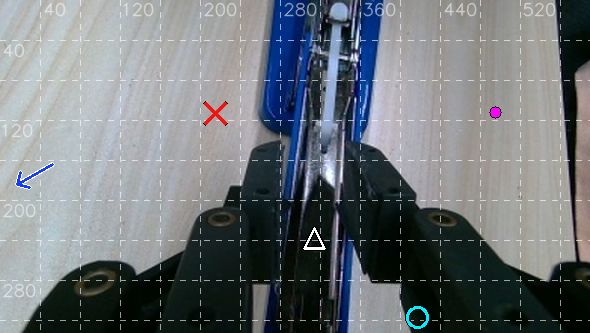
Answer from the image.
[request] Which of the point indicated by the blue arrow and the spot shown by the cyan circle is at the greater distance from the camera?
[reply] the point indicated by the blue arrow
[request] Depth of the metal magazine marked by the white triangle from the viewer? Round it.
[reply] approx. 9 cm
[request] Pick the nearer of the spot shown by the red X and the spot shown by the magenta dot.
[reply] the spot shown by the red X
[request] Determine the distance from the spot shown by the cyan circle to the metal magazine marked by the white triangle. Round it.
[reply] approx. 3 cm
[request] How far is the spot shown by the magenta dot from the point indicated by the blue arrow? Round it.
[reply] approx. 22 cm
